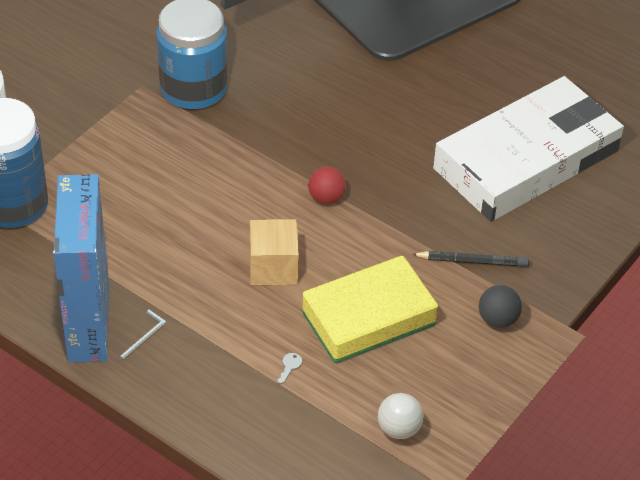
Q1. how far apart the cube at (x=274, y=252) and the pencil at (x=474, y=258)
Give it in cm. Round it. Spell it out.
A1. Twenty-one centimetres

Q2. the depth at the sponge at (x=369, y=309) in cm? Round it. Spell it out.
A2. One hundred seventy centimetres

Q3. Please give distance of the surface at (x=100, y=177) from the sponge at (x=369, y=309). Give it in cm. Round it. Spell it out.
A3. Thirty-five centimetres

